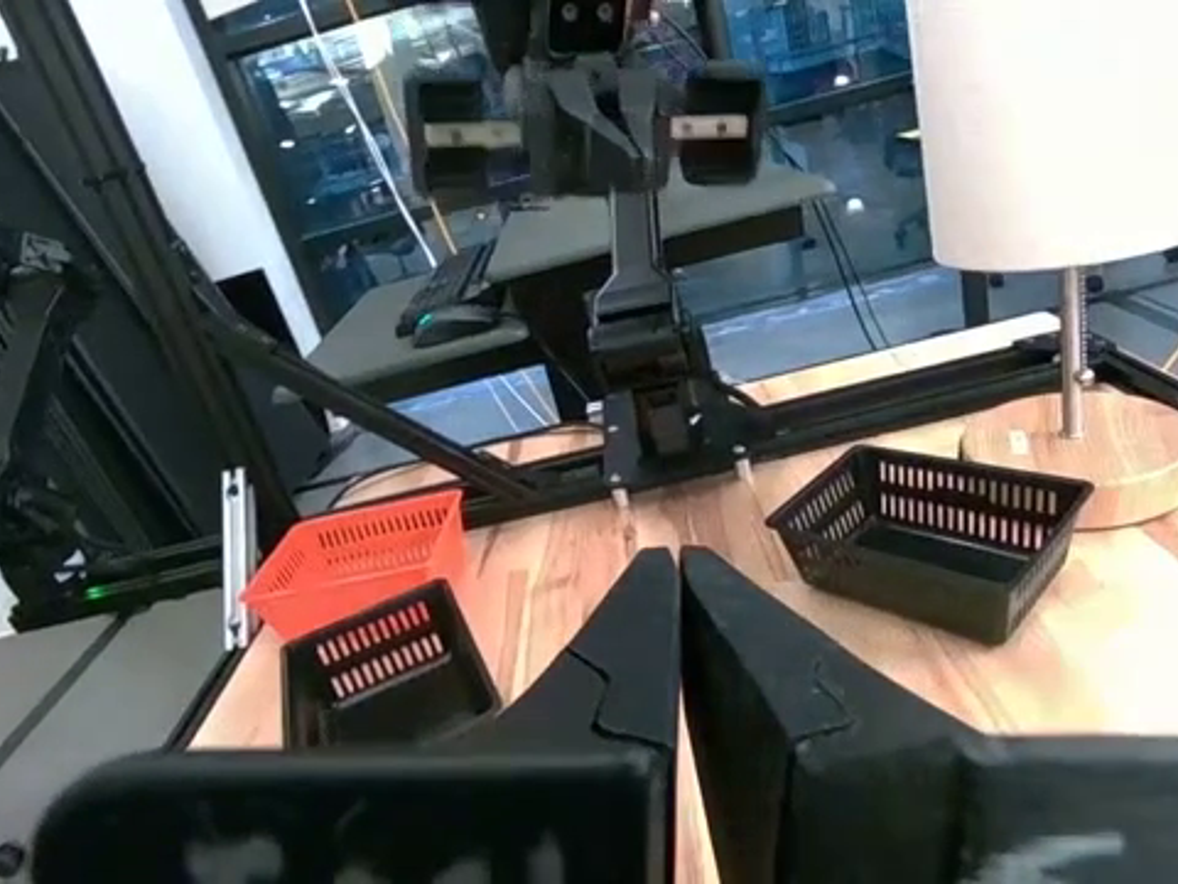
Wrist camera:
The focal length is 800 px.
Prompt: Measure the width of the black basket located at (928, 536) from the image.
a: 4 inches
b: 6 inches
Response: b

